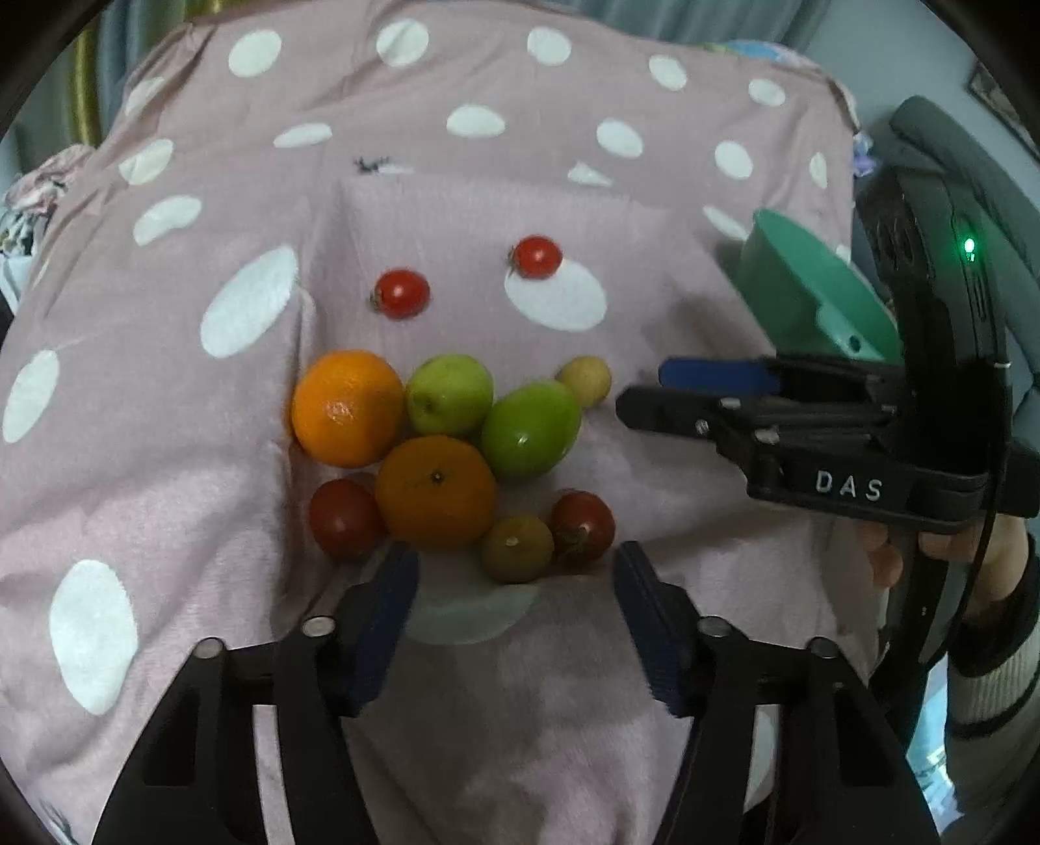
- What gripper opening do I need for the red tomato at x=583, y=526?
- ~2.5 cm
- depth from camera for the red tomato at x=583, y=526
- ~14.5 cm
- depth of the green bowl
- ~20.5 cm
